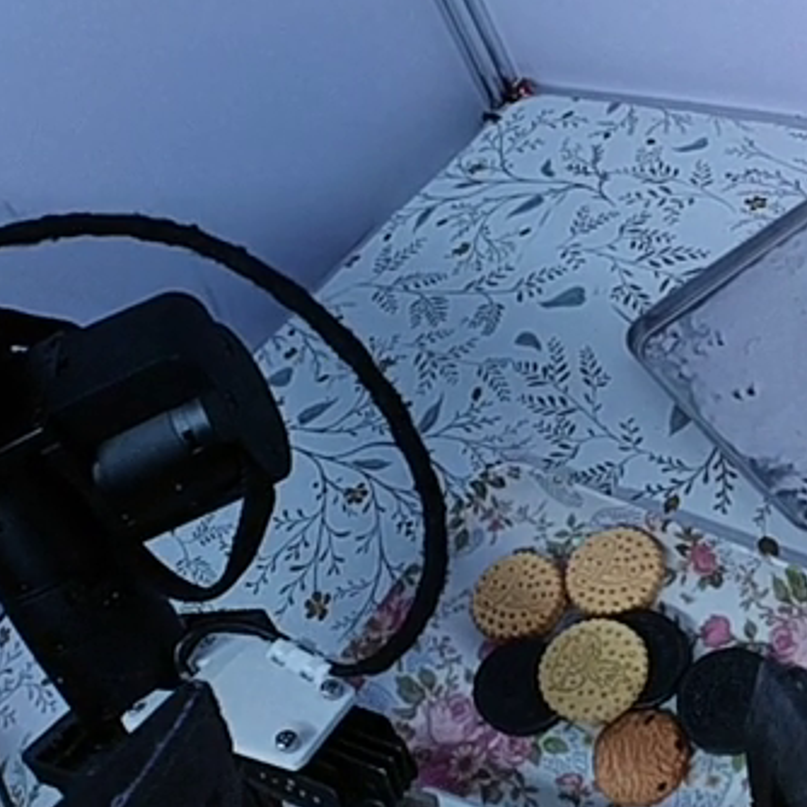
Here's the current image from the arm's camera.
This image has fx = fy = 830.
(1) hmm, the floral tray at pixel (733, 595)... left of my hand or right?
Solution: right
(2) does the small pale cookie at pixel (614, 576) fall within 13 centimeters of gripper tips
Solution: no
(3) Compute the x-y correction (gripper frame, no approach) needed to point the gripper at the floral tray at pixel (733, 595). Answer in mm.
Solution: right 113 millimeters, then down 180 millimeters
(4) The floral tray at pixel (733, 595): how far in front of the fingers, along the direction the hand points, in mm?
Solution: 193 millimeters
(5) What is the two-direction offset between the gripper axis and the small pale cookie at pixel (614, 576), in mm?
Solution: right 61 millimeters, then down 183 millimeters
